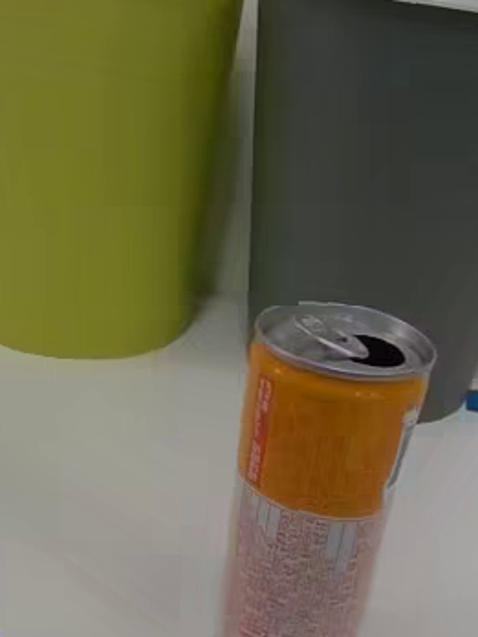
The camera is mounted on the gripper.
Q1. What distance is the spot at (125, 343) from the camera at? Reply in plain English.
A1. The range from the camera to the spot at (125, 343) is 0.487 m.

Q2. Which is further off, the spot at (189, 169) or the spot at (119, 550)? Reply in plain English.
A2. For the spot at (189, 169) versus the spot at (119, 550), the deeper object is the spot at (189, 169).

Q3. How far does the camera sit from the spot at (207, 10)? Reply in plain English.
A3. The estimated depth of the spot at (207, 10) from the camera is 0.422 m.

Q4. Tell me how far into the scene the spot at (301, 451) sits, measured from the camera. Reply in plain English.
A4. The z-distance from the camera to the spot at (301, 451) is 0.193 m.

